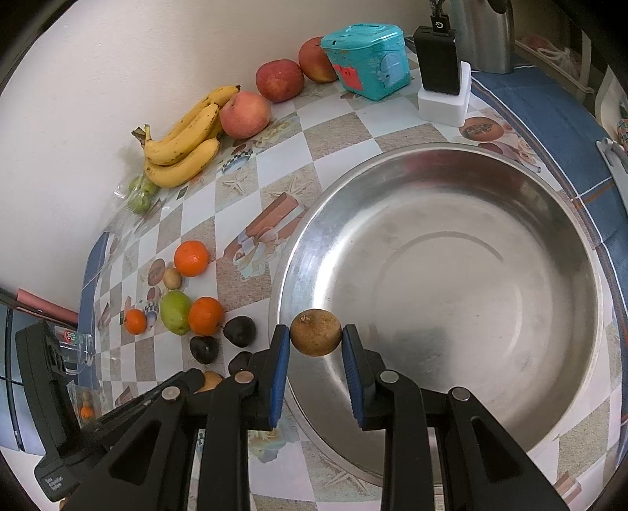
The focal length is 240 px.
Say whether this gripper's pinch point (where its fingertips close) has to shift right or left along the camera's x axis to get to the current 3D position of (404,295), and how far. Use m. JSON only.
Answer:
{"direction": "right", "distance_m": 0.063}

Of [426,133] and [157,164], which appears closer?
[426,133]

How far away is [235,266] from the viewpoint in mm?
231

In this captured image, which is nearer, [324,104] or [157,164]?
[324,104]

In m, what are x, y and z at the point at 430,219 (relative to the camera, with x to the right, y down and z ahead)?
(0.089, -0.038, 0.164)

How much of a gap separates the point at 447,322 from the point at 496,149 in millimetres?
168

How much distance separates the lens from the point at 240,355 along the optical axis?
0.181 m

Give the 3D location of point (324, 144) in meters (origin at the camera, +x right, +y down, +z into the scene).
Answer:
(0.012, -0.134, 0.232)

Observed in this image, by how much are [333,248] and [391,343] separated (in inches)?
3.21

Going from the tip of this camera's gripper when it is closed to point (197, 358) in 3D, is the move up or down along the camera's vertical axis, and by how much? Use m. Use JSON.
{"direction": "down", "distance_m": 0.046}

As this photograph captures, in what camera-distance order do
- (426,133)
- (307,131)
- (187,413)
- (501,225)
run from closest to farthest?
(187,413) → (501,225) → (426,133) → (307,131)

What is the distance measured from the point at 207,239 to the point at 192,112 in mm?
233

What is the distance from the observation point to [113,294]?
354mm

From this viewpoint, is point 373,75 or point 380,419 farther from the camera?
point 373,75

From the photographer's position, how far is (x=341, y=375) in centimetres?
15.6

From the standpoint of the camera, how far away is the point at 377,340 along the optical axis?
0.156m

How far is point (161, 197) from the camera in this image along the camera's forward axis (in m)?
0.375

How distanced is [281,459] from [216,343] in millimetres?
122

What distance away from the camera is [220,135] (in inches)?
13.01

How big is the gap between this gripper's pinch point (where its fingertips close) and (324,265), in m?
0.065

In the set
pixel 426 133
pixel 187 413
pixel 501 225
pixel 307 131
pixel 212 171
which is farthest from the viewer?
pixel 212 171

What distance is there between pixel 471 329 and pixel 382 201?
0.115m

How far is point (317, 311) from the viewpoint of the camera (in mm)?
122

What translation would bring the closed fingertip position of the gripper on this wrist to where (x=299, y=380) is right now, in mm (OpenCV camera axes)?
(-10, 34, 14)

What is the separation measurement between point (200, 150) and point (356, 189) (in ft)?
0.876

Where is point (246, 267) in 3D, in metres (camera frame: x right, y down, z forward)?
(-0.063, -0.003, 0.224)

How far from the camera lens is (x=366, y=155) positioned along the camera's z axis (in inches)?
8.10
